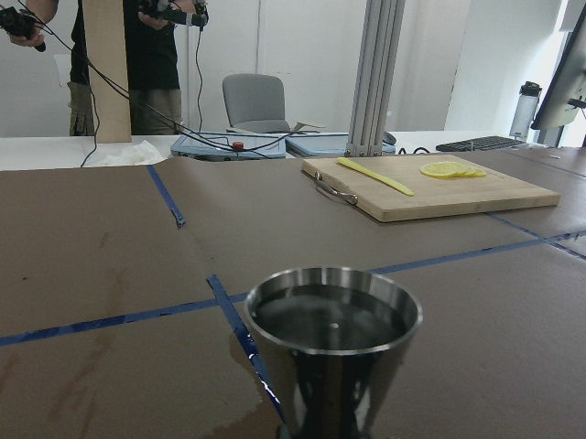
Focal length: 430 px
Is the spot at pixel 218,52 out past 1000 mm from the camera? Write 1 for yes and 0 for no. 1
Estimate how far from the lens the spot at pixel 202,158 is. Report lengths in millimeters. 1086
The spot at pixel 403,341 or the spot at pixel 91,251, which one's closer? spot at pixel 403,341
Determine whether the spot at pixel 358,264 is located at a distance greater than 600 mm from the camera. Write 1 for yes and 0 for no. 0
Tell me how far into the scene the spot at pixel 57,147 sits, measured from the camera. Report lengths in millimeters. 1102
